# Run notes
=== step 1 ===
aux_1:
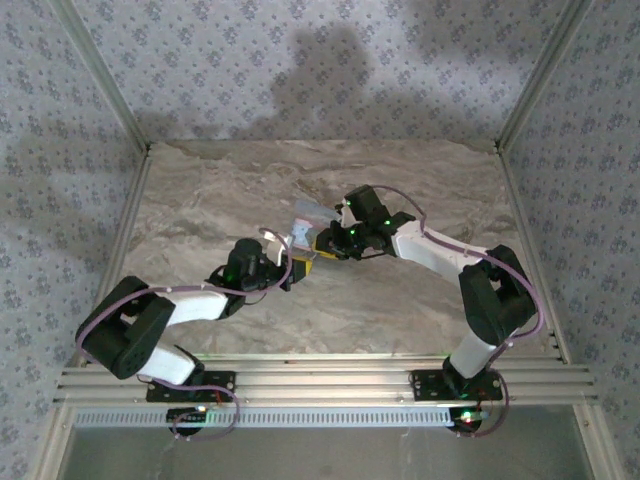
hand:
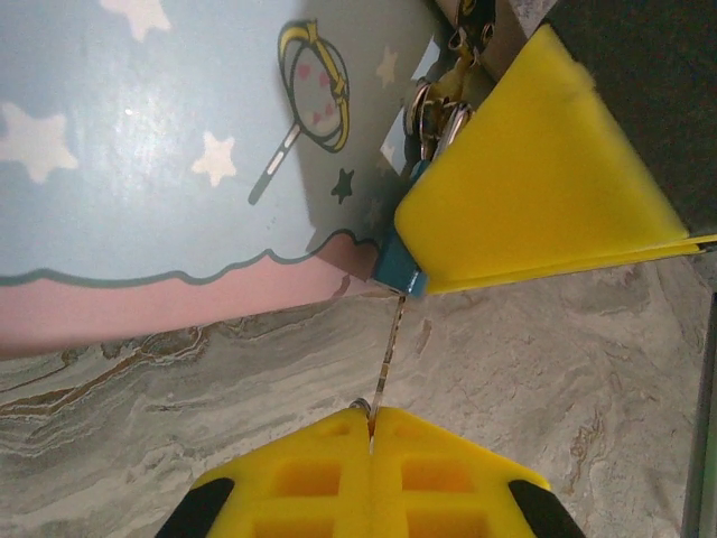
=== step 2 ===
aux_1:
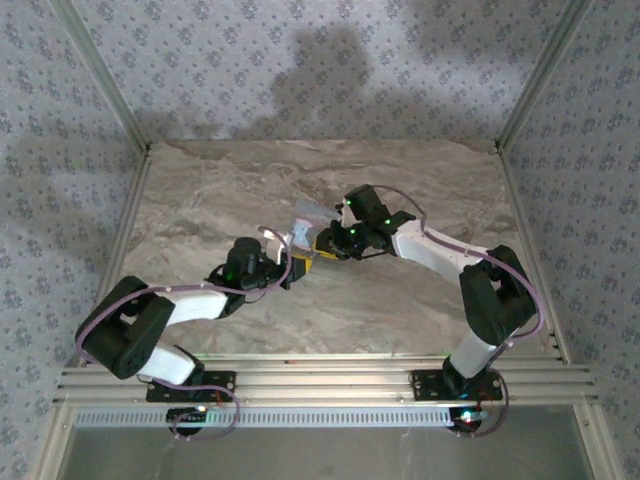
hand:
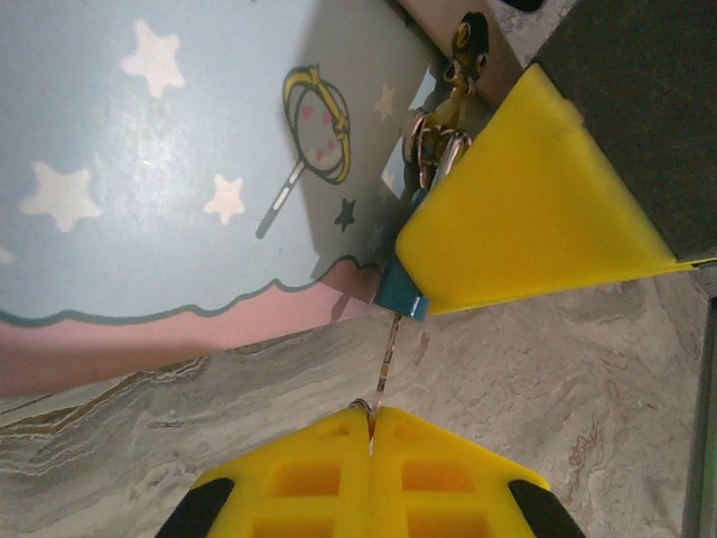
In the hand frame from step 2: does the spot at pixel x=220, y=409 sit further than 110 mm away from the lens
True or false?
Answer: true
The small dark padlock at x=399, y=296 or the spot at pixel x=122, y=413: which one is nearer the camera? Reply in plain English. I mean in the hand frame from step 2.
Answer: Checking the small dark padlock at x=399, y=296 against the spot at pixel x=122, y=413, the one with less depth is the small dark padlock at x=399, y=296.
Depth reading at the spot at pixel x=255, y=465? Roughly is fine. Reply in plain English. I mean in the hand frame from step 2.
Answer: The estimated depth of the spot at pixel x=255, y=465 from the camera is 68 mm.
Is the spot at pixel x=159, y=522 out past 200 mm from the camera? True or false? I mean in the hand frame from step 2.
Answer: false
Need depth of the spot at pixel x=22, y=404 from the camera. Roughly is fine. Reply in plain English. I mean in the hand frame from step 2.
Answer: Along the camera's viewing axis, the spot at pixel x=22, y=404 is 138 mm out.
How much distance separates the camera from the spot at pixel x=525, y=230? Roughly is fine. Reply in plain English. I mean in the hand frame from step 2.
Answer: Relative to the camera, the spot at pixel x=525, y=230 sits at a depth of 72 mm.
